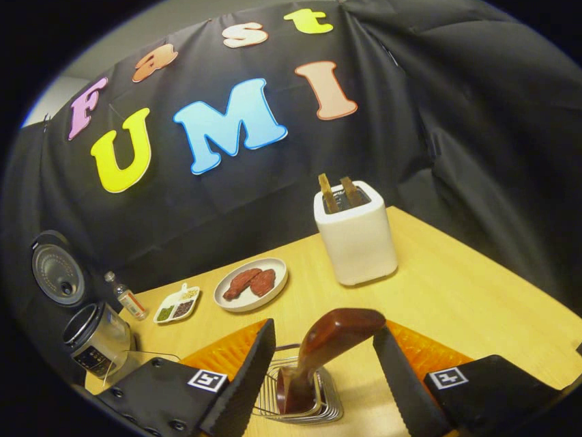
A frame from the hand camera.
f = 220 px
> Find the depth of the white toaster at (356, 236). A rough figure will do.
332 millimetres
> Calculate the distance from the white toaster at (356, 236) to the dark wooden spoon at (331, 339). A rough figure will do.
259 millimetres
> Depth reading at the wooden table at (464, 300)? A rough figure will do.
228 millimetres
> Give me the range from the camera to the spot at (346, 372). A rough figure will do.
210 millimetres
> closer to camera: the small divided dish at (176, 304) or the dark wooden spoon at (331, 339)?
the dark wooden spoon
> Can you measure the spot at (346, 372) to the small divided dish at (176, 304)? A rough figure will do.
537 millimetres
> Distance between the spot at (260, 190) and the wooden table at (464, 300) please
A rough figure will do.
705 millimetres
